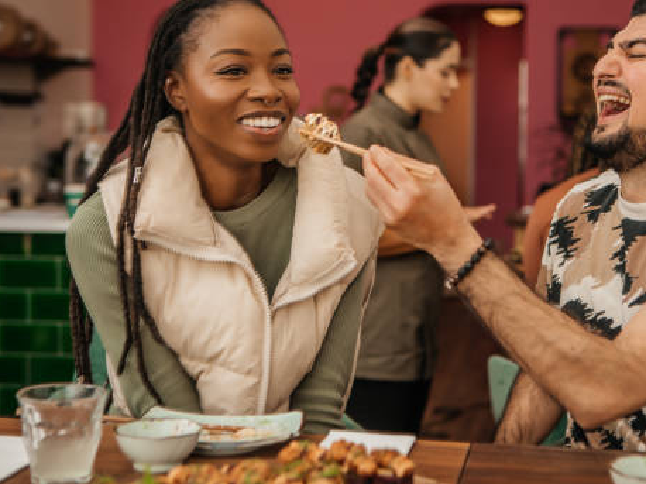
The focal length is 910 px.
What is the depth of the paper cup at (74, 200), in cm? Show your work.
Edge pixels: (71, 184), (71, 217)
Real size ≈ 12.8 cm
Apparent size = 217 - 184 = 33 px
Distance = focal length × real size / apparent size = 910 × 12.8 / 33 = 353.0 cm
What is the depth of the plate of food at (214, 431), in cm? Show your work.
Edge pixels: (144, 416), (303, 421)
Real size ≈ 22.1 cm
Apparent size = √((303 - 144)² + (421 - 416)²) = 159 px
Distance = focal length × real size / apparent size = 910 × 22.1 / 159 = 126.5 cm
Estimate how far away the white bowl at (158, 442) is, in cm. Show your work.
Edge pixels: (115, 436), (200, 436)
Real size ≈ 10.5 cm
Apparent size = 200 - 115 = 85 px
Distance = focal length × real size / apparent size = 910 × 10.5 / 85 = 112.4 cm
